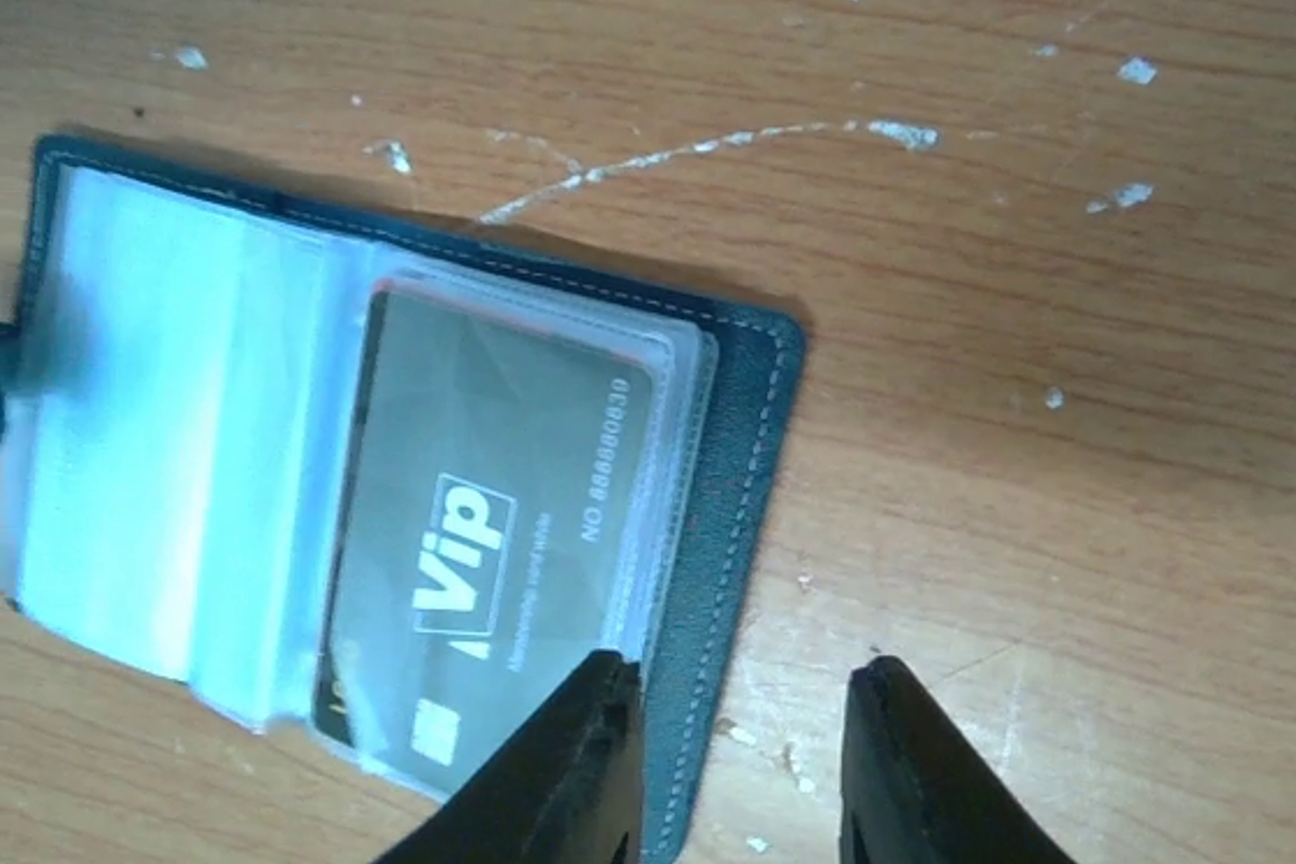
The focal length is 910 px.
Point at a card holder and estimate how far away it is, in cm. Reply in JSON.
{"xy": [200, 323], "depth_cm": 16.8}
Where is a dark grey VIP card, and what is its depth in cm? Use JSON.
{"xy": [499, 432], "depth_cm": 14.9}
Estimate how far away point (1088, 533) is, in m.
0.142
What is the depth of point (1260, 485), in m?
0.134
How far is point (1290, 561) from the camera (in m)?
0.135
